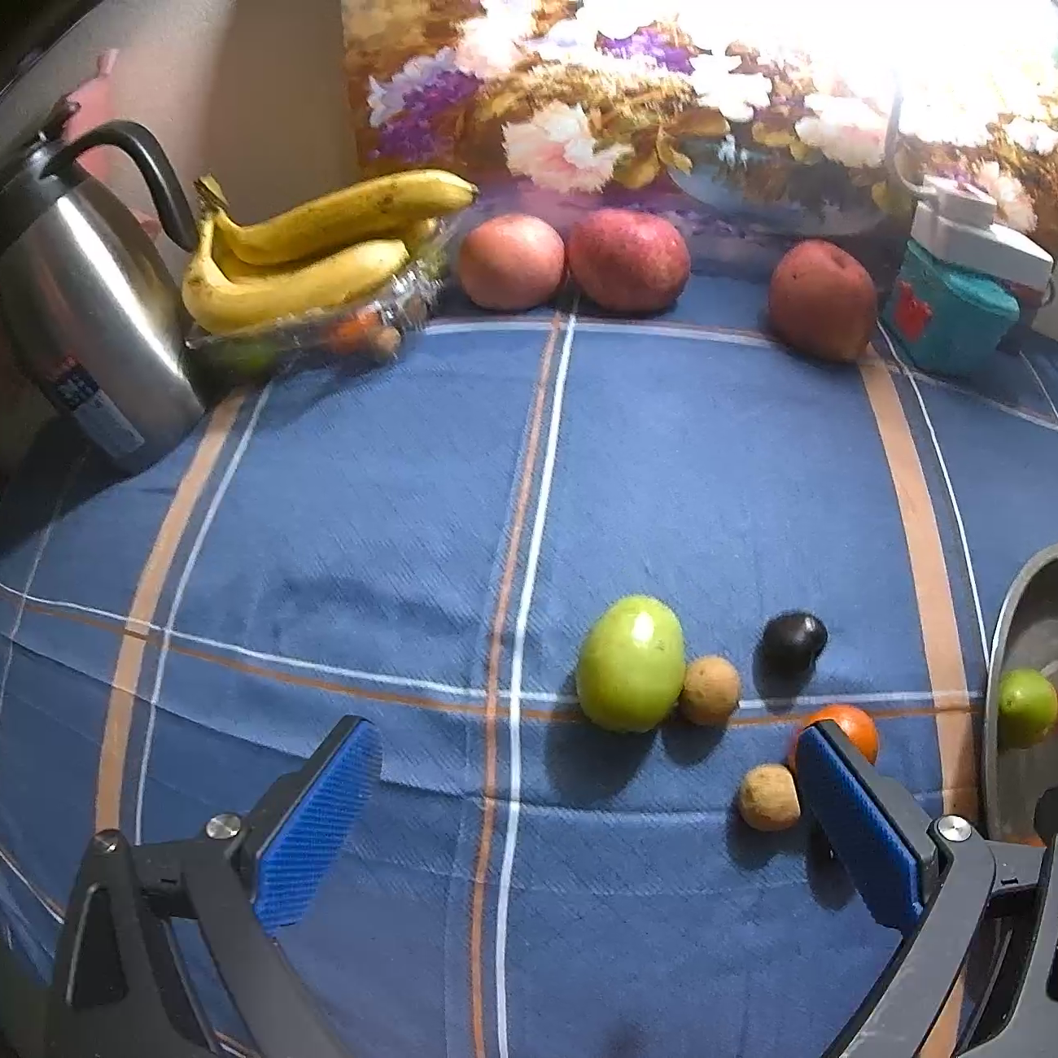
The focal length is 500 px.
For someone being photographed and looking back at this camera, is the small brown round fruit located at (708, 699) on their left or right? left
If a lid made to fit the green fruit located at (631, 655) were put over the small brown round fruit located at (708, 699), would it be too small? no
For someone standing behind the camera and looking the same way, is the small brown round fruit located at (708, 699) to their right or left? right
